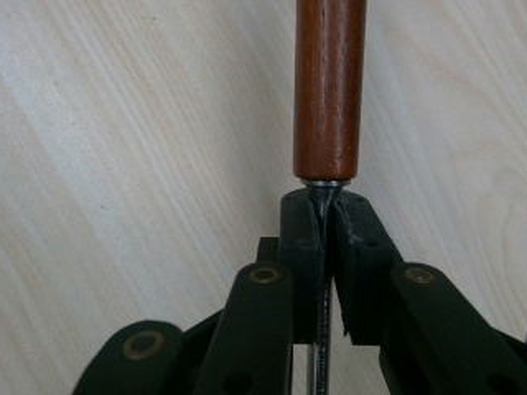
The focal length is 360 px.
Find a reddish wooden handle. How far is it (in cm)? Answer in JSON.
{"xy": [328, 18], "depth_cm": 8.1}
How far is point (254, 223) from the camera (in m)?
0.14
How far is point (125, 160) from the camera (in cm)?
12.8
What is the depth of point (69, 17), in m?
0.13
